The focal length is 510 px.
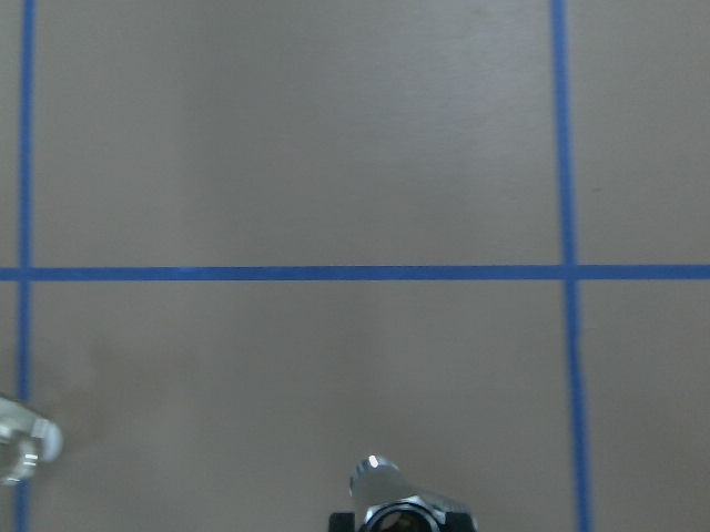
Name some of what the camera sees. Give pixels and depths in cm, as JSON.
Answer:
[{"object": "pipe", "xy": [382, 492], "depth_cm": 17.4}]

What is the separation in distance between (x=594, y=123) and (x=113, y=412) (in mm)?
400

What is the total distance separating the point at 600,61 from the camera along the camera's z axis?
0.359m

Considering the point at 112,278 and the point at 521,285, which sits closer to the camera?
the point at 521,285

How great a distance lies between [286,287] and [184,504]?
0.170m

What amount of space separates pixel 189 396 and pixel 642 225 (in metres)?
0.339

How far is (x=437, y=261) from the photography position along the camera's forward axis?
35.8cm

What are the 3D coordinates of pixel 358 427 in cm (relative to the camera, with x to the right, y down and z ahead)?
(0.3, 11.3, 35.5)

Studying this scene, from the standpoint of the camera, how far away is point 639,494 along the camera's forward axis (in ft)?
1.107

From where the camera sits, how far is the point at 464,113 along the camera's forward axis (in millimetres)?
363

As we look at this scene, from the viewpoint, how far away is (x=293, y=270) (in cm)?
36.6

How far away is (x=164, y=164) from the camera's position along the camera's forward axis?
381 millimetres

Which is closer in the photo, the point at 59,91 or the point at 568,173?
the point at 568,173

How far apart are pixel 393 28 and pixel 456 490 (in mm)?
329

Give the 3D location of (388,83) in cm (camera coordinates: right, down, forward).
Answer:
(2.4, -13.0, 37.0)

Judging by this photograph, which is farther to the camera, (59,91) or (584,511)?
(59,91)

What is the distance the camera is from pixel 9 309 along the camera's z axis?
1.262 ft

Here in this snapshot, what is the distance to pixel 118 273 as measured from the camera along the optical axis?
14.90 inches
